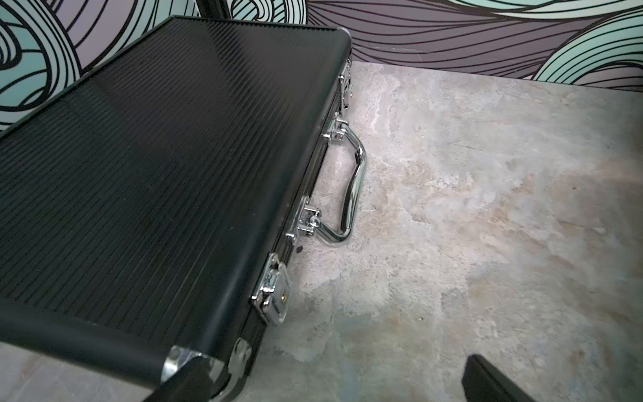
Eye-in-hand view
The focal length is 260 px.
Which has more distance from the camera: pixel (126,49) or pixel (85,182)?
pixel (126,49)

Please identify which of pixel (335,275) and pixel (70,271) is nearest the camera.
pixel (70,271)

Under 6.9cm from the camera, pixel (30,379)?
nope

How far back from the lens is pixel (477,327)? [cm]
15.4

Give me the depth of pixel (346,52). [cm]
25.4

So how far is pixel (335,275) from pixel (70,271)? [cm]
13.9

